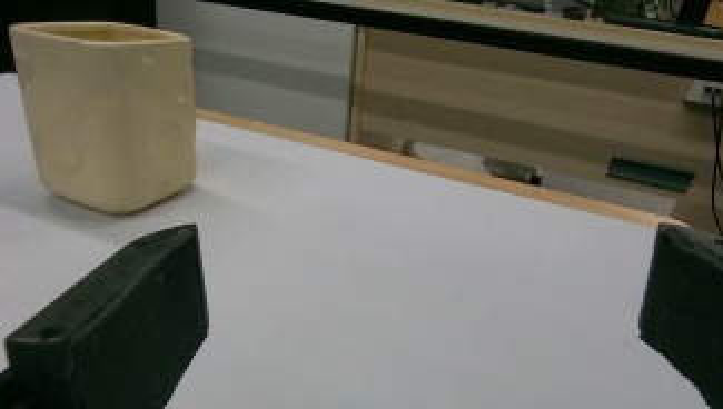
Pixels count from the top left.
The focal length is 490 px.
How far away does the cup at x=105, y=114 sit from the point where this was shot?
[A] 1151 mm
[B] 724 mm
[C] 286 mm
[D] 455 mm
C

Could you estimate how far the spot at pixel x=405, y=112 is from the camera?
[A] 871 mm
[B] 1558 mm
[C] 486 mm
B

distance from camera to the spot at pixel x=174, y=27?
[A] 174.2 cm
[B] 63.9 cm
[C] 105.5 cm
A

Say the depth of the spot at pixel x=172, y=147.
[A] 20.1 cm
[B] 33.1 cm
B

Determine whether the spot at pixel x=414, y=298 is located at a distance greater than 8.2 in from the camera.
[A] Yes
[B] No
A

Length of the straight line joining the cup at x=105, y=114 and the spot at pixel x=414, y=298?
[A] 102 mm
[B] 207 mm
B

